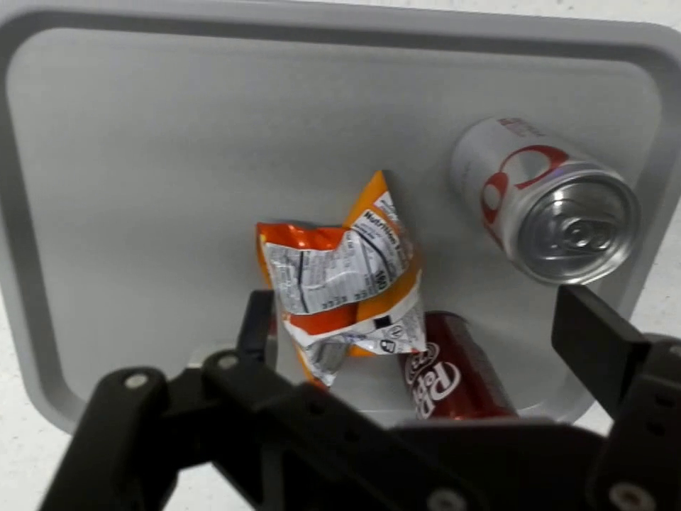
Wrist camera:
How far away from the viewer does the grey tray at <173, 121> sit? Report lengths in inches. approx. 11.6 in
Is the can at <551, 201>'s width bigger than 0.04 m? yes
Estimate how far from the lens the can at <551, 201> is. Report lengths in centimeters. approx. 21.5 cm
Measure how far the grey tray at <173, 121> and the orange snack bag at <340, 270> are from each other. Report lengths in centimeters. approx. 12.7 cm
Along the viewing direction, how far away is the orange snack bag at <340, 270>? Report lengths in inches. approx. 10.9 in
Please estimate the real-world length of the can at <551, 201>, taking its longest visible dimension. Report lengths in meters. approx. 0.108 m
